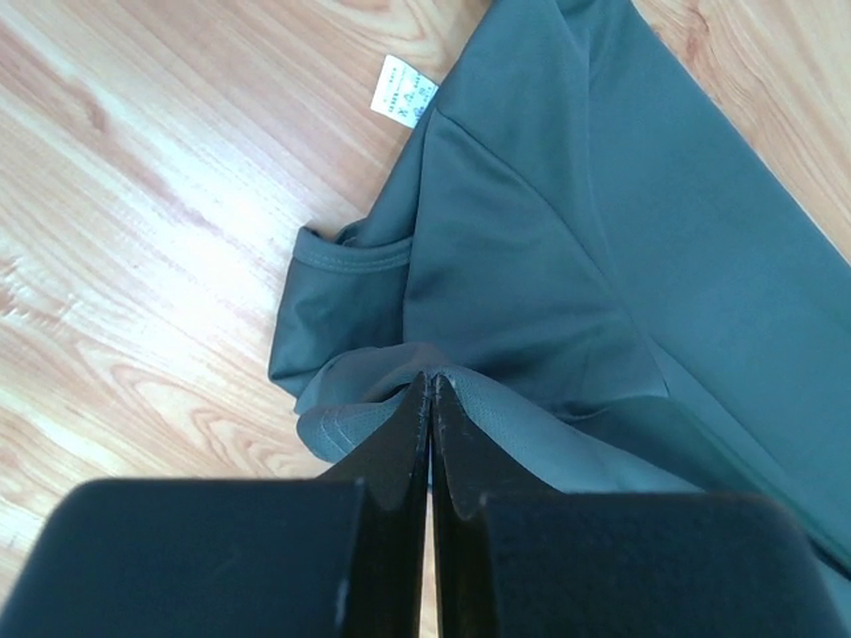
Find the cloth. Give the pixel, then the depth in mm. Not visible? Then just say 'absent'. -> (559, 253), 254 mm
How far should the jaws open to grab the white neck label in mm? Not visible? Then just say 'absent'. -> 24 mm.
